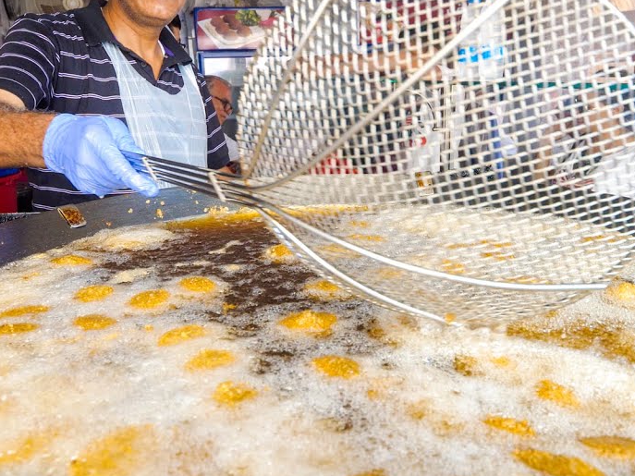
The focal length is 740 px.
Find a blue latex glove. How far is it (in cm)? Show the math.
Pixel: (94, 154)
Edges: (47, 128), (157, 190)
Apparent size = √((157 - 47)² + (190 - 128)²) = 126 px
Actual size ≈ 16.5 cm
Depth = focal length × actual size / apparent size = 740 × 16.5 / 126 = 96.9 cm
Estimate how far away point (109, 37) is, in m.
1.469
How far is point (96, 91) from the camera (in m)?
1.429
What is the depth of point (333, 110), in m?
0.855
